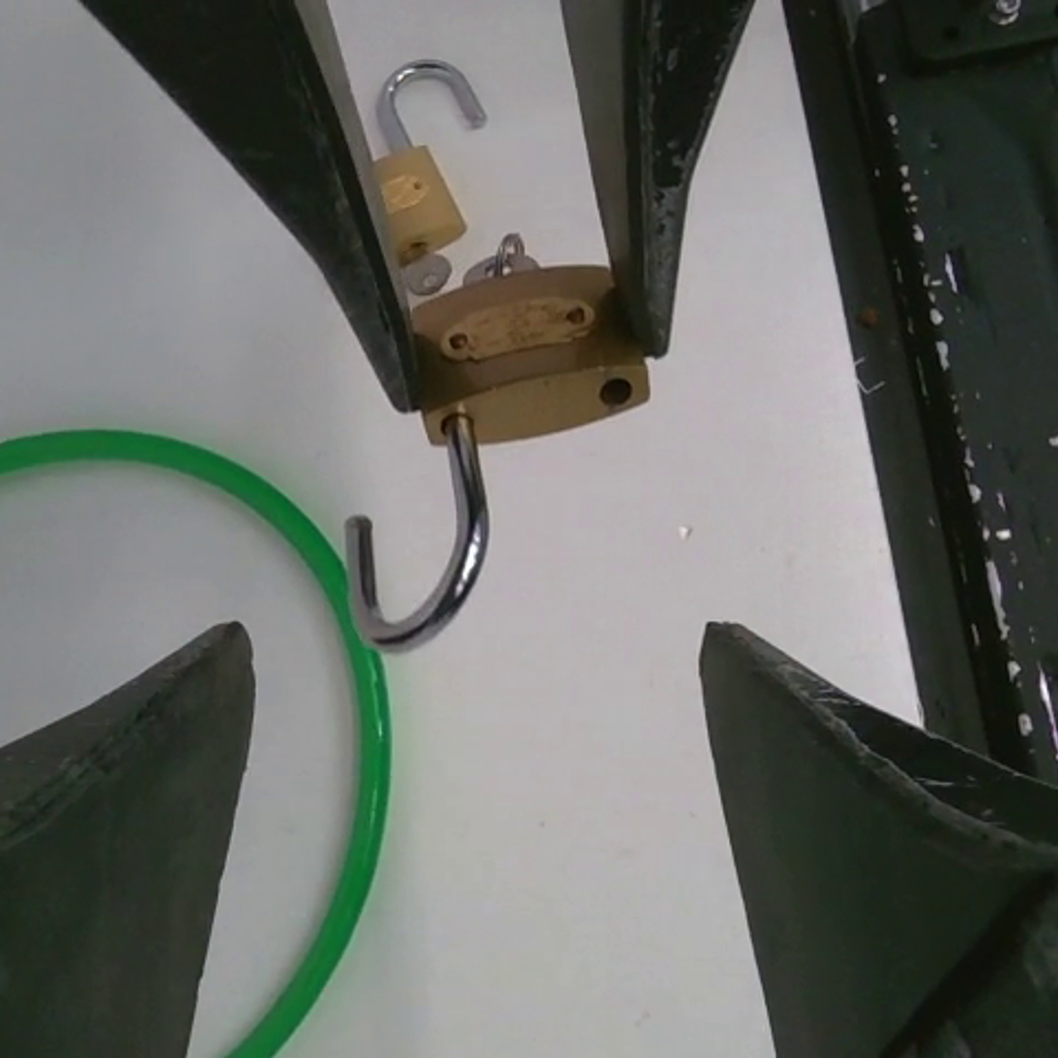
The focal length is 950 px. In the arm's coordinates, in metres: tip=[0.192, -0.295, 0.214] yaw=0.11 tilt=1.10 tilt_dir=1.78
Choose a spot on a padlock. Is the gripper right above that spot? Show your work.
Padlock: at (530, 364)
Going straight down, the gripper lands at: (587, 697)
Offset right in the picture ≈ 0.009 m (as if seen from straight overhead; perspective puts the point's pixel left of the landing spot)
Offset up in the picture ≈ 0.044 m
Picture right, in the arm's axes = (cos(yaw), sin(yaw)) = (cos(0.11), sin(0.11)) = (0.994, 0.110)
Picture up, in the arm's axes = (-sin(yaw), cos(yaw)) = (-0.110, 0.994)
Move = offset right × picture right + offset up × picture up = 0.009 × (0.994, 0.110) + 0.044 × (-0.110, 0.994) = (0.004, 0.045) m
Target = tip + move = (0.192, -0.295) + (0.004, 0.045) = (0.196, -0.250) m
Distance to move = √(0.004² + 0.045²) = 0.045 m
Lined up (within 0.02 m)? 0.045 ≥ 0.02, so no
